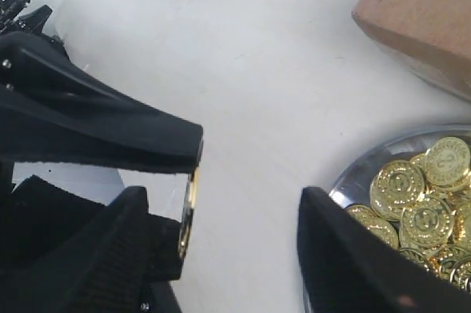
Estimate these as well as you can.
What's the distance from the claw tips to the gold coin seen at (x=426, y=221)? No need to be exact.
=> 0.20 metres from the fingertips.
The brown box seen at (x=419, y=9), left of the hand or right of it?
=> Pretty sure it's right.
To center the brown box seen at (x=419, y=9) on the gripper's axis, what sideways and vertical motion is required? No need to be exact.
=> Move the gripper 0.11 metres right and 0.05 metres up.
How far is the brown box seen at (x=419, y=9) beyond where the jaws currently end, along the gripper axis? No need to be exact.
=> Around 0.12 metres forward.
